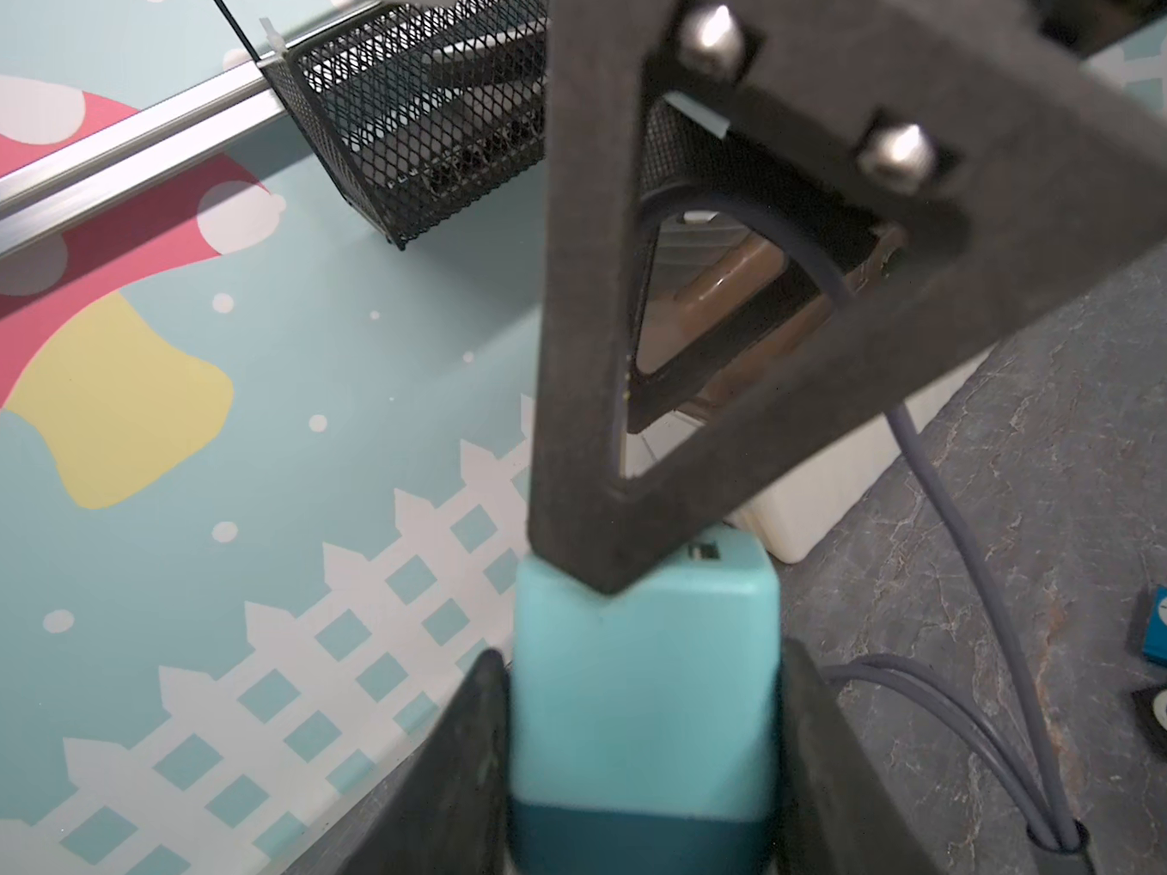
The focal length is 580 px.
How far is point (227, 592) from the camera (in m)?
0.41
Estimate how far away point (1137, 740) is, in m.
0.27
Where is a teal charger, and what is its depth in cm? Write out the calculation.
Location: (640, 670)
Edge pixels: (511, 704), (777, 710)
Apparent span = sqrt((777 - 511)^2 + (710 - 704)^2) = 266 px
Physical span ≈ 3.8 cm
Depth = focal length * physical span / apparent span = 580 * 3.8 / 266 = 8.3 cm
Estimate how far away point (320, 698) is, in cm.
44.9
